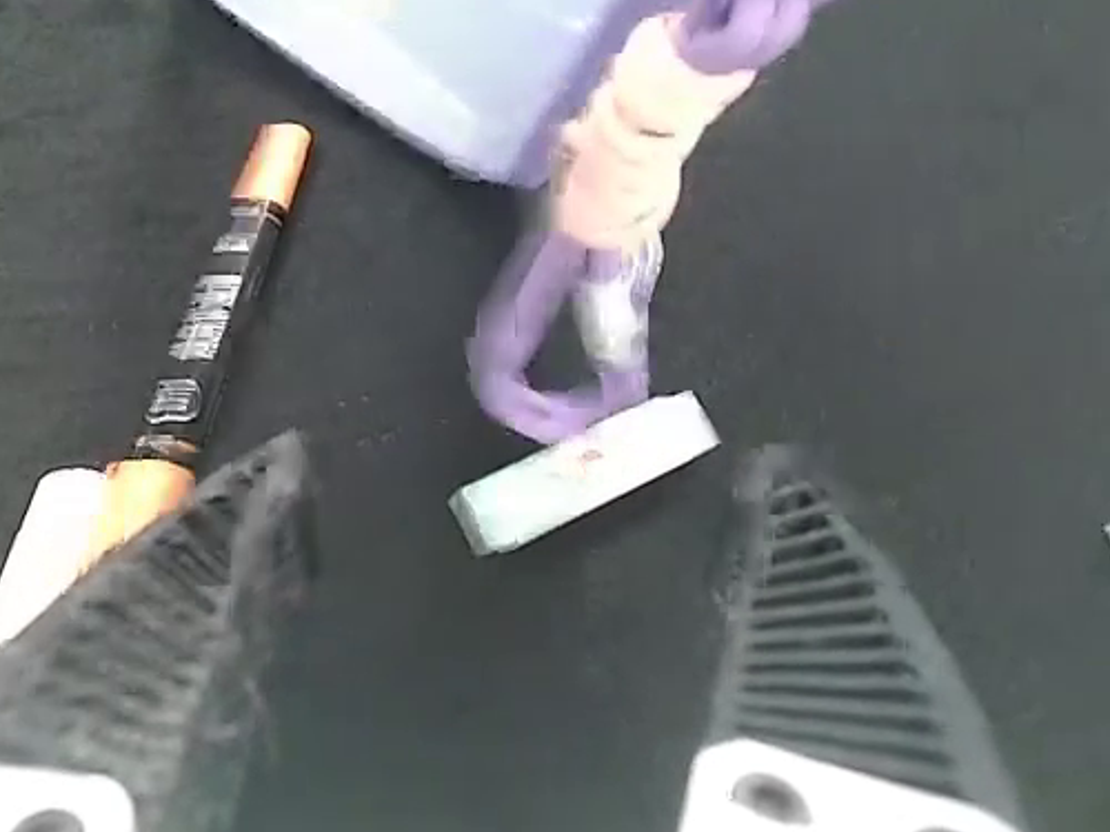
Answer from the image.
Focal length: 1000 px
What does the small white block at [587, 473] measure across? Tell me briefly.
The width of the small white block at [587, 473] is 1.7 centimeters.
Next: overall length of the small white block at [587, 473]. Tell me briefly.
The real-world length of the small white block at [587, 473] comes to approximately 6.8 centimeters.
